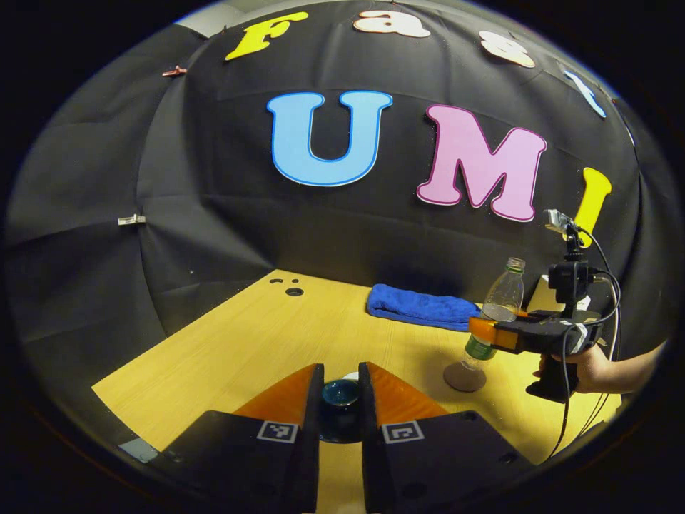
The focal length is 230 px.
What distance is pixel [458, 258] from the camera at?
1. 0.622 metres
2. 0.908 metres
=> 1. 0.622 metres
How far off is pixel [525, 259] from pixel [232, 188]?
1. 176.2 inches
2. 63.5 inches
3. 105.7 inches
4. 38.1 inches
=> 4. 38.1 inches
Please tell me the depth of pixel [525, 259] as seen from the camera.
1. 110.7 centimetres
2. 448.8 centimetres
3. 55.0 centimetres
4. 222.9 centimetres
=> 3. 55.0 centimetres
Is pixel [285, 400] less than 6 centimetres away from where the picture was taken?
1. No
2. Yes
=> 1. No
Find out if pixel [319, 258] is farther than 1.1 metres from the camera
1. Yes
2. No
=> 2. No
